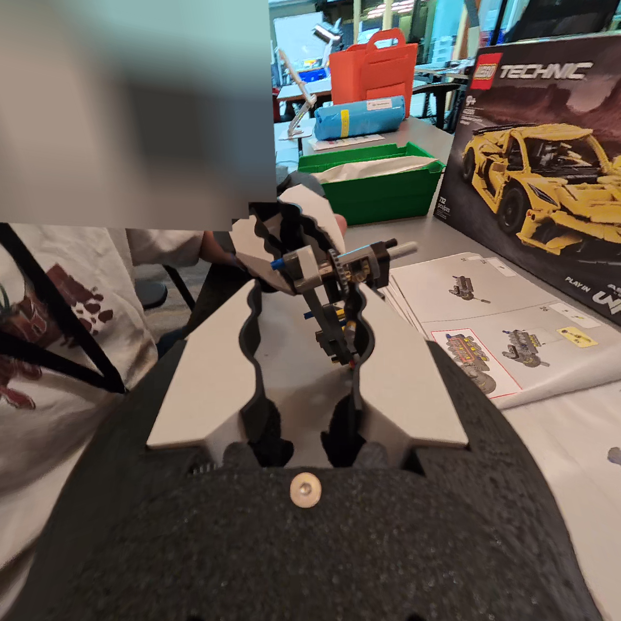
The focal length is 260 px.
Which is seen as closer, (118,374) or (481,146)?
(118,374)

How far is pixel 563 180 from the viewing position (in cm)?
33.6

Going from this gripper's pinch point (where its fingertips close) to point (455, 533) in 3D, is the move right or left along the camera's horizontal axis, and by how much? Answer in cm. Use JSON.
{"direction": "right", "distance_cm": 2.5}

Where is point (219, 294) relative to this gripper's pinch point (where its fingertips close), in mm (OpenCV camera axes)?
(-149, -11, 274)

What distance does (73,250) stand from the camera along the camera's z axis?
10.83 inches

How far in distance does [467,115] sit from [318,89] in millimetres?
2673

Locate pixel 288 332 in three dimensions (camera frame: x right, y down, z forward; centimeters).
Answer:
(-3.3, 3.3, 37.7)

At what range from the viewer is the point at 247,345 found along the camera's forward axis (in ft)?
0.316

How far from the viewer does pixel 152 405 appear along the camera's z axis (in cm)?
7.0

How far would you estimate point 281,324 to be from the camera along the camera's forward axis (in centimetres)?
39.1

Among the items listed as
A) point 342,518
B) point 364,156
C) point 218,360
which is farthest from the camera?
point 364,156

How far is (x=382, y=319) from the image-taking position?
0.335ft

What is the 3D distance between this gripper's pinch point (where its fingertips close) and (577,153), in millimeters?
402

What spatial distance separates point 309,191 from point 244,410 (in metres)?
0.179

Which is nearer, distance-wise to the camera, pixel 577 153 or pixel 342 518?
pixel 342 518

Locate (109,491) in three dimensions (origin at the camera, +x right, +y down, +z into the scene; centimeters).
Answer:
(-4.1, 3.7, 5.3)

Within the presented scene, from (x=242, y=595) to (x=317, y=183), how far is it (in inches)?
8.79

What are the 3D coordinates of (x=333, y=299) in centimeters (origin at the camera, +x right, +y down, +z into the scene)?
(1.4, -0.7, 15.9)

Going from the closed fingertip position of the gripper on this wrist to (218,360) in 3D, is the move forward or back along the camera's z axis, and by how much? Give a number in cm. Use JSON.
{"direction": "back", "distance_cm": 6.8}

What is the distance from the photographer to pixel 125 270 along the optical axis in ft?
1.076

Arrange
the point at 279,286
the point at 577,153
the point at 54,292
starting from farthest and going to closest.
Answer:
the point at 577,153
the point at 54,292
the point at 279,286

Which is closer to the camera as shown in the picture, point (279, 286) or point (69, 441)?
point (279, 286)

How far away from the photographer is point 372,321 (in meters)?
0.101

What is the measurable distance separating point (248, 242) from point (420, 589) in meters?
0.184

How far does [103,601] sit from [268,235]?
0.201 meters

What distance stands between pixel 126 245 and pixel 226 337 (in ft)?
1.145

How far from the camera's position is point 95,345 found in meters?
0.274
